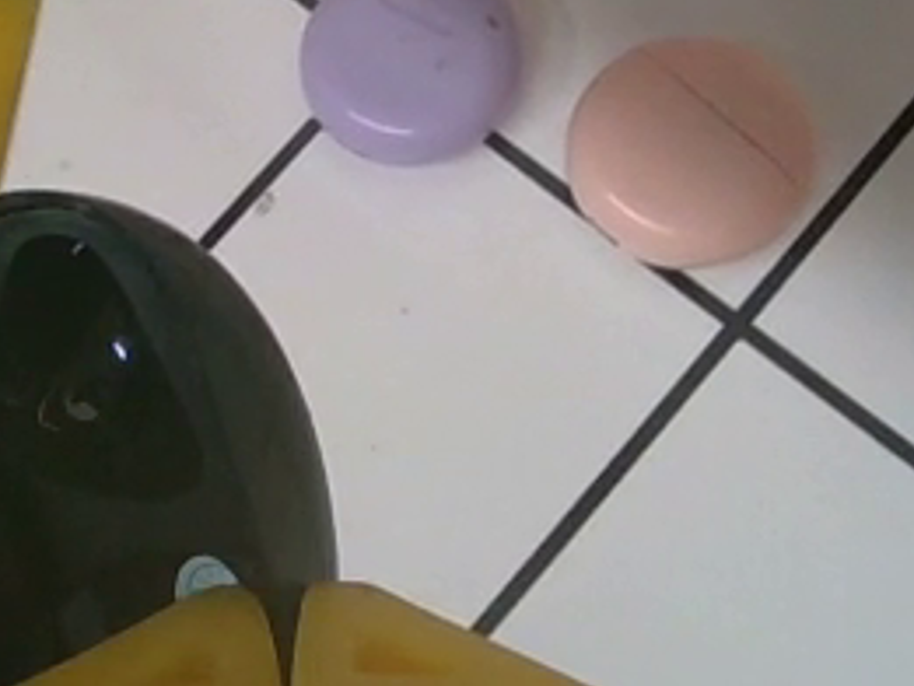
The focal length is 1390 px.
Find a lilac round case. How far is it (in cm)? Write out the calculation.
Pixel: (411, 54)
Endpoints: (299, 59), (523, 59)
Apparent size = 523 - 299 = 224 px
Physical size ≈ 4.9 cm
Depth = focal length * physical size / apparent size = 1390 * 4.9 / 224 = 30.4 cm
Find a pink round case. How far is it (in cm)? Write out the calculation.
Pixel: (691, 152)
Endpoints: (565, 154), (817, 154)
Apparent size = 817 - 565 = 252 px
Physical size ≈ 5.0 cm
Depth = focal length * physical size / apparent size = 1390 * 5.0 / 252 = 27.6 cm
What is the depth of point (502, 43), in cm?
29.9
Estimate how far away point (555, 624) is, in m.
0.274
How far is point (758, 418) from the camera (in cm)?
27.9
